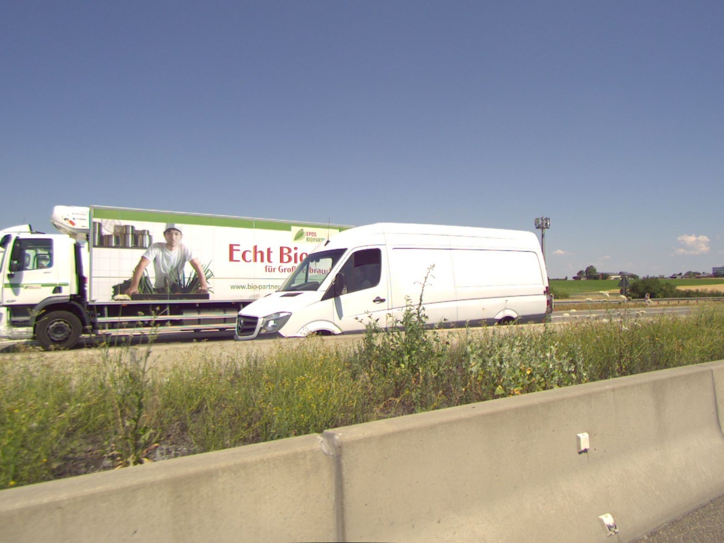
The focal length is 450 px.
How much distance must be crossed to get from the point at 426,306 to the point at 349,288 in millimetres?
1594

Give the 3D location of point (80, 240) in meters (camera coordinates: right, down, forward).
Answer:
(-7.41, -0.79, 11.47)

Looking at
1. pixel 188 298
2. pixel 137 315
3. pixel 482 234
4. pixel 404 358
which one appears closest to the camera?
pixel 137 315

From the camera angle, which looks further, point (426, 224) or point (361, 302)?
point (426, 224)

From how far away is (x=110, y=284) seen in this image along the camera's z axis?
40.0ft

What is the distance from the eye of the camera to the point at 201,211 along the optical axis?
13023mm

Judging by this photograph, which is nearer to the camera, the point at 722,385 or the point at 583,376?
the point at 583,376

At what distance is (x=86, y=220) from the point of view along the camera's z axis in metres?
11.8

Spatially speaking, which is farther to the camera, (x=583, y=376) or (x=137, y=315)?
(x=583, y=376)

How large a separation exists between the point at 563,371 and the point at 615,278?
45253 mm

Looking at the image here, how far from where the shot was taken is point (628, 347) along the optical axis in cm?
464

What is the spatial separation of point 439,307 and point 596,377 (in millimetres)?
4782

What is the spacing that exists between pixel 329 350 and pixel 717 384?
11.0ft

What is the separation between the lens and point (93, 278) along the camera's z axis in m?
11.5

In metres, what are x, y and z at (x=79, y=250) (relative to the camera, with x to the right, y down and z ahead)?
(-7.42, -0.54, 11.44)

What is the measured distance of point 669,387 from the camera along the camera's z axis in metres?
3.39

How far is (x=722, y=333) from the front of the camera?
6213mm

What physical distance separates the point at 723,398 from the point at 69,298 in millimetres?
12819

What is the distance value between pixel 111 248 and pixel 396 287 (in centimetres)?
872

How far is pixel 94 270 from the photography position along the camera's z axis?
1160cm

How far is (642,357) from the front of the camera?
4.72m

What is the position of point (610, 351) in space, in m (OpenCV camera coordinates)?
(2.46, 0.77, 4.53)

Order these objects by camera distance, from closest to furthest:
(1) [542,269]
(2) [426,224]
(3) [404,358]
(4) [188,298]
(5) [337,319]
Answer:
1. (3) [404,358]
2. (5) [337,319]
3. (2) [426,224]
4. (1) [542,269]
5. (4) [188,298]
